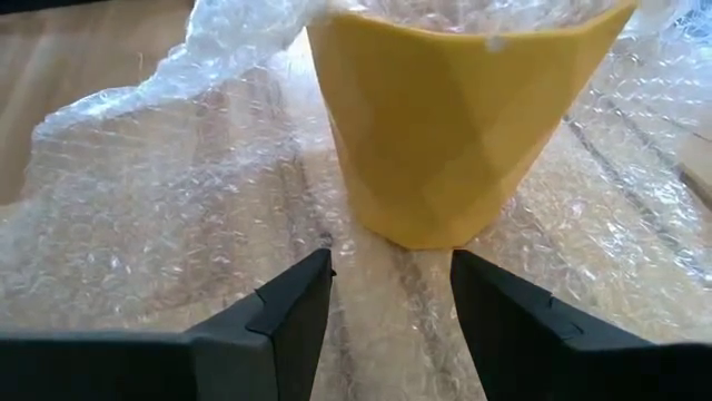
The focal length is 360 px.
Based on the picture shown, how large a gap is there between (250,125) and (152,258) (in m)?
0.089

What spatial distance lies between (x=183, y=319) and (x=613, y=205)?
19.1 centimetres

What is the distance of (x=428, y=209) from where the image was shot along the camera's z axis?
0.403ft

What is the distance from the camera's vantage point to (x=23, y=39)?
27.3cm

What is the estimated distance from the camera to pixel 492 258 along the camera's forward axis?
149 millimetres

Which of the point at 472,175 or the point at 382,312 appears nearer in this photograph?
the point at 472,175

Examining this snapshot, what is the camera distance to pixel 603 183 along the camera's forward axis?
0.564 ft

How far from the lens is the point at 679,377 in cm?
3.9

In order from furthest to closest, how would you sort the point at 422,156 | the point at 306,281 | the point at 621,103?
1. the point at 621,103
2. the point at 422,156
3. the point at 306,281

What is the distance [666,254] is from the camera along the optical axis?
148 millimetres

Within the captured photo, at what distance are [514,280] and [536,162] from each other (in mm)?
119

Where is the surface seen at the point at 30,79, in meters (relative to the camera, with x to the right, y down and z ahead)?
(-0.221, -0.084, 0.240)

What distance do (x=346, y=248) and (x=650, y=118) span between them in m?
0.186

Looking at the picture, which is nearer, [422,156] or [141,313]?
[422,156]

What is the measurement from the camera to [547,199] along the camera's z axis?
0.547ft

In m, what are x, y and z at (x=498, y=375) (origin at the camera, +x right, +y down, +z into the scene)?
(0.030, 0.037, 0.078)

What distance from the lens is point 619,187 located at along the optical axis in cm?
17.0

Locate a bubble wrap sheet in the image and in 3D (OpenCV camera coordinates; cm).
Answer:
(146,223), at (-9.8, 0.9, 16.5)
